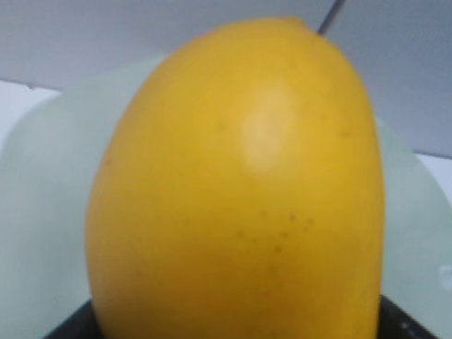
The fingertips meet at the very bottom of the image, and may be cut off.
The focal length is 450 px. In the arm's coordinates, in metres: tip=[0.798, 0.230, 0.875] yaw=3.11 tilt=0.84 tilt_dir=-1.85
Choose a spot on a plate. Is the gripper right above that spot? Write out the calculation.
Plate: pixel (11, 277)
Going straight down, the gripper lands at: (237, 323)
Gap right in the picture: about -0.074 m
Gap up in the picture: about 0.031 m
Picture right, in the arm's axes = (cos(yaw), sin(yaw)) = (cos(3.11), sin(3.11)) = (-1.000, 0.032)
Picture up, in the arm's axes = (-sin(yaw), cos(yaw)) = (-0.032, -1.000)
Move = gap right * picture right + gap up * picture up = -0.074 * (-1.000, 0.032) + 0.031 * (-0.032, -1.000) = (0.073, -0.033) m
Goal = tip + move = (0.798, 0.230) + (0.073, -0.033) = (0.871, 0.197) m
Distance to move = sqrt(0.073^2 + (-0.033)^2) = 0.080 m
Lined up (within 0.02 m)? 0.080 >= 0.02, so no
